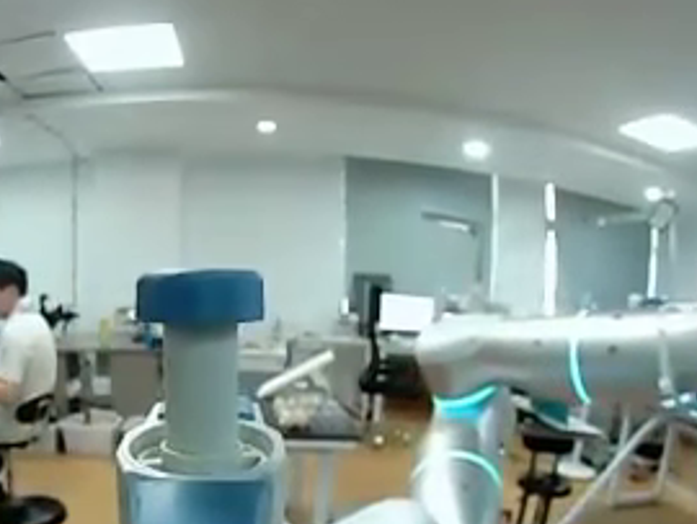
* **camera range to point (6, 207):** 4.8 m
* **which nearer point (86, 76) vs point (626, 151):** point (86, 76)
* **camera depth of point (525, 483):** 2.5 m
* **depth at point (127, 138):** 4.6 m
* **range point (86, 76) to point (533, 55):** 2.8 m
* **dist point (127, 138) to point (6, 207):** 1.6 m
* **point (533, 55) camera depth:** 3.0 m
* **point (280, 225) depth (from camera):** 5.4 m
